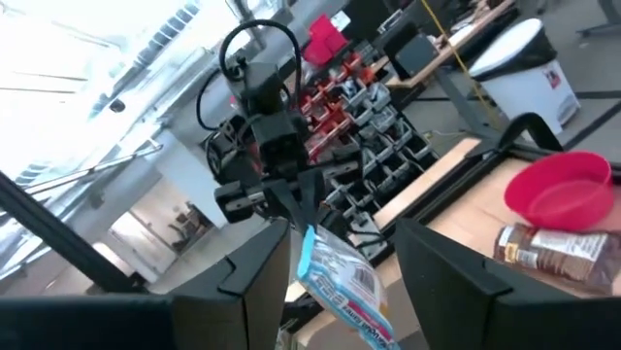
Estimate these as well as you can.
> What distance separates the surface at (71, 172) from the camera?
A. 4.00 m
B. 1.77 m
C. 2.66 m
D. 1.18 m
A. 4.00 m
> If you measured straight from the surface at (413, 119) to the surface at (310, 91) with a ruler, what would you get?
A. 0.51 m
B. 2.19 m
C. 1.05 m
B. 2.19 m
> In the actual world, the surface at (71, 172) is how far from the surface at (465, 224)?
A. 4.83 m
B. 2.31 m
A. 4.83 m
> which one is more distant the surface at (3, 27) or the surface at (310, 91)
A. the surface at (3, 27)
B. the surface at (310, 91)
A. the surface at (3, 27)
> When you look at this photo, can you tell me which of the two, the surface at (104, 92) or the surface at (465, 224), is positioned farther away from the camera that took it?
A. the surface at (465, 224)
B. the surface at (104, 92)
B. the surface at (104, 92)
